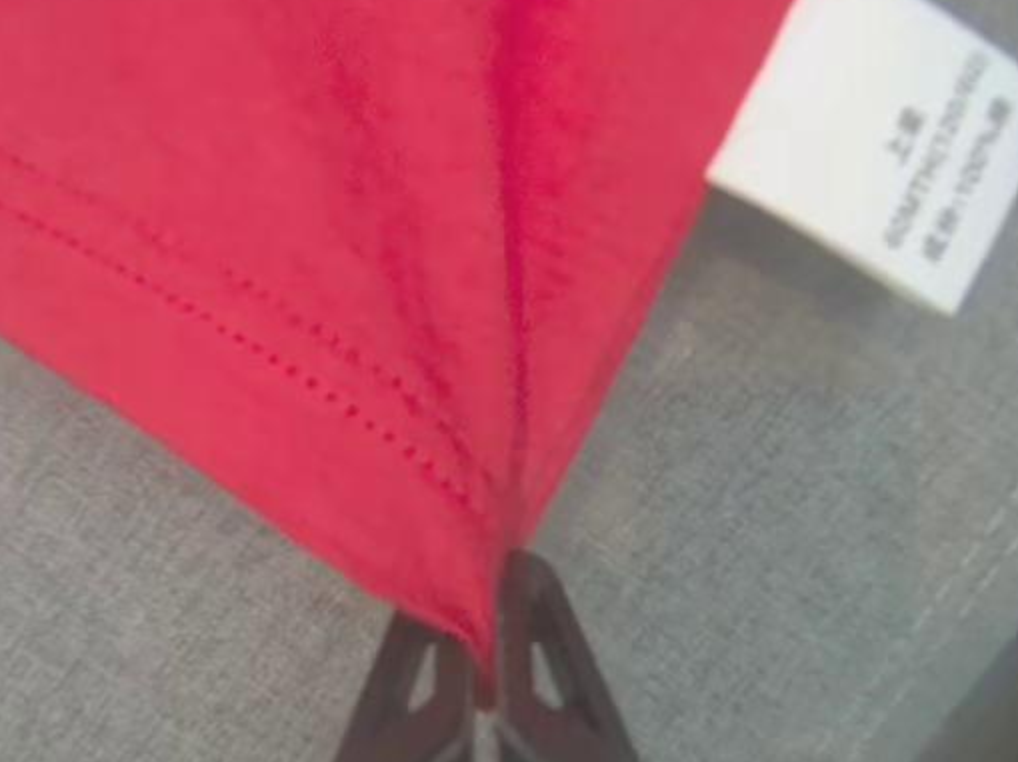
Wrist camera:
Prompt: From this vantage point, how far off is the white care label in cm? Answer in a sentence.
Response: Measured from the camera, the white care label is 10.1 centimeters away.

Prompt: How much is the width of the white care label in cm? Answer in a sentence.
Response: The width of the white care label is 2.9 centimeters.

